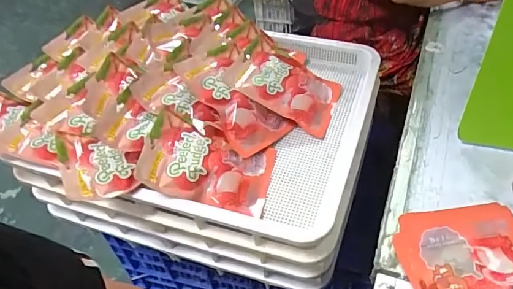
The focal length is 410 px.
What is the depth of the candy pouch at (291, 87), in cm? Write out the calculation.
Endpoints: (236, 61), (330, 120)
Physical span: about 21.9 cm
Apparent span = sqrt((330 - 236)^2 + (120 - 61)^2) = 111 px
Depth = focal length * physical span / apparent span = 410 * 21.9 / 111 = 80.9 cm
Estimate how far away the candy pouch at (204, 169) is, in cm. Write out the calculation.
Endpoints: (144, 141), (268, 189)
Physical span: about 22.3 cm
Apparent span = sqrt((268 - 144)^2 + (189 - 141)^2) = 133 px
Depth = focal length * physical span / apparent span = 410 * 22.3 / 133 = 68.7 cm
